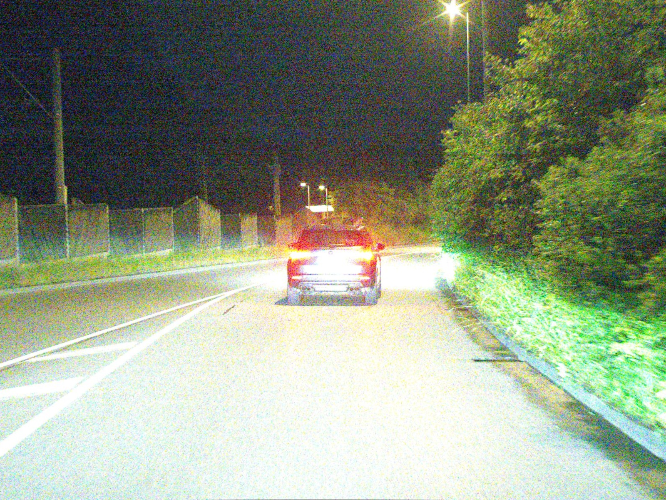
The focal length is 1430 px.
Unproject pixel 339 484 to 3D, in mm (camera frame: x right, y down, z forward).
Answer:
(36, 1435, 8792)

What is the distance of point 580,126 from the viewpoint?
20.2m

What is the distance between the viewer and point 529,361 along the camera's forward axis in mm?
16958

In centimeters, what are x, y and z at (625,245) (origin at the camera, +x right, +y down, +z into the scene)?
(242, -4, 1183)

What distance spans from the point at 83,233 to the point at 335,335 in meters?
20.7

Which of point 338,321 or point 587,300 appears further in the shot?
point 338,321

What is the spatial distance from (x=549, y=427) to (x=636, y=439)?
38.0 inches

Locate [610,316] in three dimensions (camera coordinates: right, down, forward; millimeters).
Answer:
(2174, 518, 11227)

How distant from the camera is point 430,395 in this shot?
13.4m

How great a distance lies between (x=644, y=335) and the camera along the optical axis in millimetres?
9336

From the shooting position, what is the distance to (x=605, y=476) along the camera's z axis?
9005 mm

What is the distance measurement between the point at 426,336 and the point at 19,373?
7207mm

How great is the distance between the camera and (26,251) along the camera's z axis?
1417 inches

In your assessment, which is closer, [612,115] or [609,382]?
[609,382]

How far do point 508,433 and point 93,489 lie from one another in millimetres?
3707

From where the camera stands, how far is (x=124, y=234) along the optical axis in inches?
1756

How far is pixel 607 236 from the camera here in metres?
12.3

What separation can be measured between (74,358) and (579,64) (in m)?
8.51

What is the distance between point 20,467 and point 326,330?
509 inches

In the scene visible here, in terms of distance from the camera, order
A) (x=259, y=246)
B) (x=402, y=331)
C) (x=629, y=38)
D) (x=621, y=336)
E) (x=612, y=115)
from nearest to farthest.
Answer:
(x=621, y=336) < (x=612, y=115) < (x=629, y=38) < (x=402, y=331) < (x=259, y=246)

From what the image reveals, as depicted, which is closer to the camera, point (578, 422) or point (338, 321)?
point (578, 422)

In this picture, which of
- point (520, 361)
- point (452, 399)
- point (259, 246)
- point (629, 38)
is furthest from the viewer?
point (259, 246)

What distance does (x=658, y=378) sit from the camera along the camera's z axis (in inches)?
405
